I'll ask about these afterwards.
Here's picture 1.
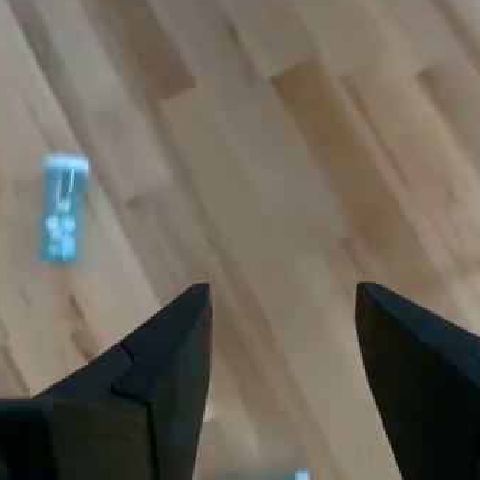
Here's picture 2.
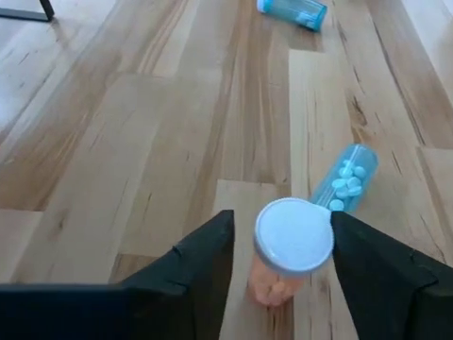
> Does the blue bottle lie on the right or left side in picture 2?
right
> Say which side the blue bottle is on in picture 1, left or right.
left
